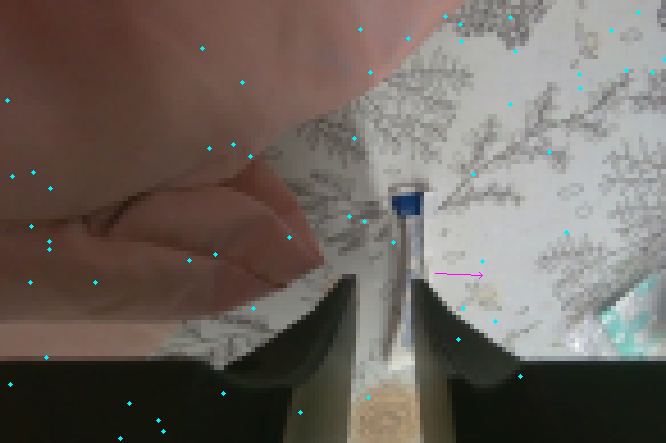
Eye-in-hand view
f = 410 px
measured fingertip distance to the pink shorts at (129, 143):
9 cm.
